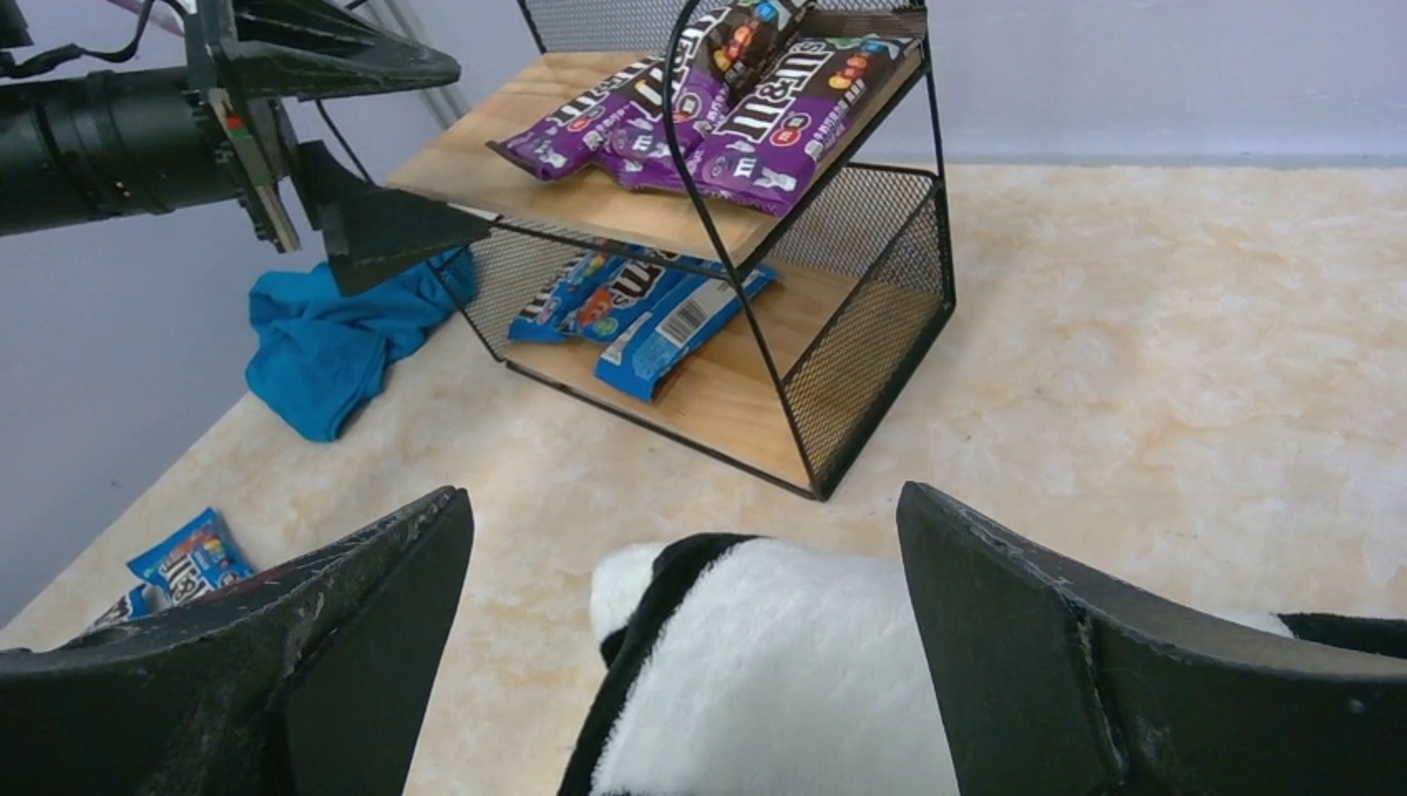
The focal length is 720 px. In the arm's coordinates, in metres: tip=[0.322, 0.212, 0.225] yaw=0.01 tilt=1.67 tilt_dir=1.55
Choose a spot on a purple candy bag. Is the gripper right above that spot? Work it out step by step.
Purple candy bag: pixel (754, 161)
Where the gripper would land: (757, 629)
Gap right in the picture ≈ 0.020 m
Gap up in the picture ≈ 0.174 m
Picture right, in the arm's axes = (cos(yaw), sin(yaw)) = (cos(0.01), sin(0.01)) = (1.000, 0.010)
Picture up, in the arm's axes = (-sin(yaw), cos(yaw)) = (-0.010, 1.000)
Move = gap right · picture right + gap up · picture up = 0.020 · (1.000, 0.010) + 0.174 · (-0.010, 1.000) = (0.018, 0.174) m
New position = tip + move = (0.322, 0.212) + (0.018, 0.174) = (0.340, 0.386) m
Length of the move = √(0.018² + 0.174²) = 0.175 m
Lined up (within 0.02 m)? 0.175 ≥ 0.02, so no
